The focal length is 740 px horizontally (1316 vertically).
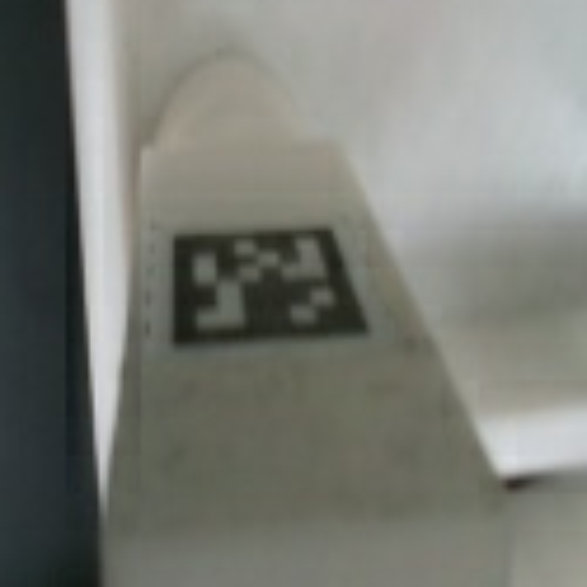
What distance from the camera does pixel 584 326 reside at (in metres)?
0.16

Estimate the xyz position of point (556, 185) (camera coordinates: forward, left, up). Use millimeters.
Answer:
(158, -54, 13)

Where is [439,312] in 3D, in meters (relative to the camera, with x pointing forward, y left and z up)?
(0.160, -0.030, -0.002)

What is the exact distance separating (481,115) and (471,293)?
2.2cm

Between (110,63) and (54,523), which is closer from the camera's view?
(110,63)

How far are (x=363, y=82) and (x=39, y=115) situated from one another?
0.209ft

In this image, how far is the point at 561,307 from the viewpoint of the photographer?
0.16m

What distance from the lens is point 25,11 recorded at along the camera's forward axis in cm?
13.7

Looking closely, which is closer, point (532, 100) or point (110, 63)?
point (110, 63)

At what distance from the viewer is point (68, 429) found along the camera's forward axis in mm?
156

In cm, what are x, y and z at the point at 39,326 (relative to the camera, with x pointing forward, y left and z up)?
(15.0, 5.3, -0.4)

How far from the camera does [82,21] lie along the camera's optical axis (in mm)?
129

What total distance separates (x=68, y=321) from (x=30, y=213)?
1.5 centimetres

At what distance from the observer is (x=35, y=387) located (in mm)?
153

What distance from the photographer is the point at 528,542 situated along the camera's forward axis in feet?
0.53

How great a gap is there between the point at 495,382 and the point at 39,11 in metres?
0.10

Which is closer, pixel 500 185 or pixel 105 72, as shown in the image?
pixel 105 72

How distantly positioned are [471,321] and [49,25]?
0.09 meters

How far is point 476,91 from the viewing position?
15.1cm

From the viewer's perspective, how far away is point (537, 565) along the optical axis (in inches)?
6.20

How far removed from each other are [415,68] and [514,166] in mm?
24
